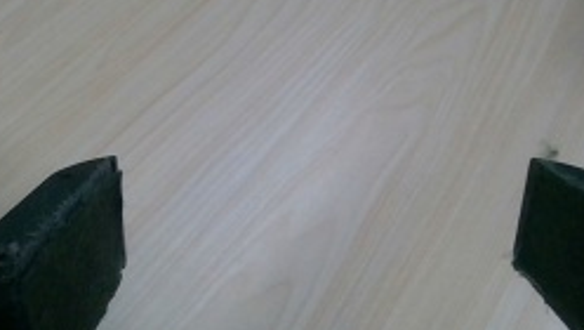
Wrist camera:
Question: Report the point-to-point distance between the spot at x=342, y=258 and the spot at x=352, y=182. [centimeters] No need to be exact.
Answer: 4

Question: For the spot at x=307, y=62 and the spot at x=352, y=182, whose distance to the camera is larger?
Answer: spot at x=307, y=62

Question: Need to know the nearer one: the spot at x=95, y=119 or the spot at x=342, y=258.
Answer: spot at x=342, y=258

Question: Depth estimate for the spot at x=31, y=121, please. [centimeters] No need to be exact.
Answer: 31

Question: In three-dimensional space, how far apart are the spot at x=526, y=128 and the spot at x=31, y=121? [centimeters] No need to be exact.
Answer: 30

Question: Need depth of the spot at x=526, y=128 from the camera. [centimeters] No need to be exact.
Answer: 31

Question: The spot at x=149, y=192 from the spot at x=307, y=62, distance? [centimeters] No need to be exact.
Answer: 13

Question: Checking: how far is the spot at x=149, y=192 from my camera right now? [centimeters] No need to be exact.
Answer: 28

